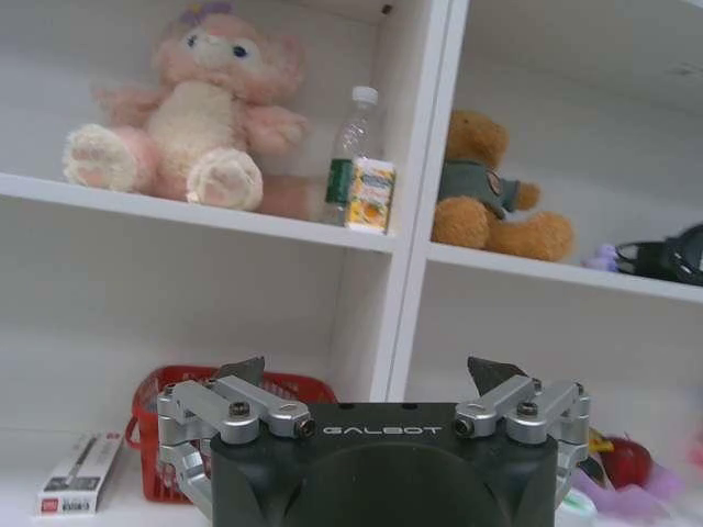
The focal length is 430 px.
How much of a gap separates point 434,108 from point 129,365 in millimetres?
545

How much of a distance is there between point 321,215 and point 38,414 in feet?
1.61

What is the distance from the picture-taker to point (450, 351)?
2.409ft

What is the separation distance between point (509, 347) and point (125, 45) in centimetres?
76.1

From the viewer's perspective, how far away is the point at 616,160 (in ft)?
2.54

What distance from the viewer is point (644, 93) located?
738mm

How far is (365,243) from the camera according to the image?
0.44 m

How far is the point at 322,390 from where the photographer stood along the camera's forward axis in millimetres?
644

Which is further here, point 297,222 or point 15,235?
point 15,235

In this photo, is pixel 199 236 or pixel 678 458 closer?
pixel 199 236

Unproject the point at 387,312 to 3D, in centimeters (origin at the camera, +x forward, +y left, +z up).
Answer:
(45.2, -4.3, -4.8)

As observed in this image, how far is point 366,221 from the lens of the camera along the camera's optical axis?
0.47 metres

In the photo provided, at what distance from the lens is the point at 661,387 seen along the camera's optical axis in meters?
0.84

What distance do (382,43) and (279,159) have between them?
0.23m

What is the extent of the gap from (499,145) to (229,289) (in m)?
0.44

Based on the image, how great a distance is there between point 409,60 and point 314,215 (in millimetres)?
228

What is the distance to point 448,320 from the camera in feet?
2.39

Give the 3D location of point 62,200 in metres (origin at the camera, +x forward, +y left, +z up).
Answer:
(0.377, 0.251, 0.059)

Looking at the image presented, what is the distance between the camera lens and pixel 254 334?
26.11 inches

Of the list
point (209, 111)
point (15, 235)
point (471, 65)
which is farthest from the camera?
point (471, 65)

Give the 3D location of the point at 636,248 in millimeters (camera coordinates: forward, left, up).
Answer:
(737, -502, 32)

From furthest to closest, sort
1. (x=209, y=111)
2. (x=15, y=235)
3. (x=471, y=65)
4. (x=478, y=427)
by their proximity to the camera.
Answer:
(x=471, y=65), (x=15, y=235), (x=209, y=111), (x=478, y=427)

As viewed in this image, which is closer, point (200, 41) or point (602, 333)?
point (200, 41)
